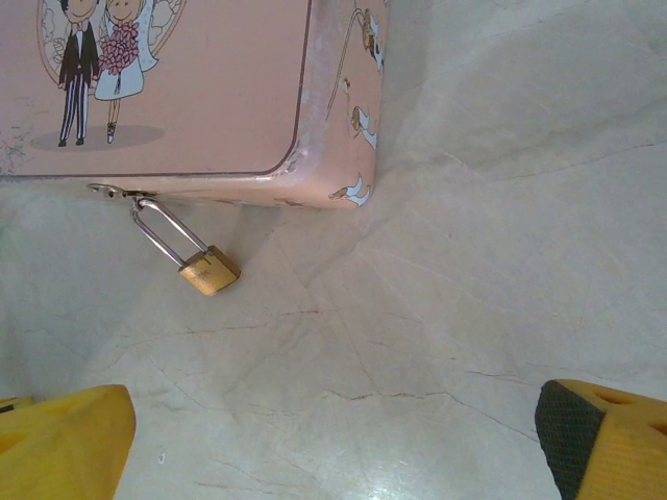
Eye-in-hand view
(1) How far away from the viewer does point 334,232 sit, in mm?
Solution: Depth: 239 mm.
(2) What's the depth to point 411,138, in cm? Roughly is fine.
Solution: Somewhere near 22 cm.
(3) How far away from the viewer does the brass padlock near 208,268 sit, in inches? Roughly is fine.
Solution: About 10 in.
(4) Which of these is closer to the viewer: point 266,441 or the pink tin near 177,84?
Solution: The pink tin near 177,84 sits closer.
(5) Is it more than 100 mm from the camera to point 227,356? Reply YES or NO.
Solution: YES
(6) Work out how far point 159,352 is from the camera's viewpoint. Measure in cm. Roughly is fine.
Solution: Close to 29 cm.
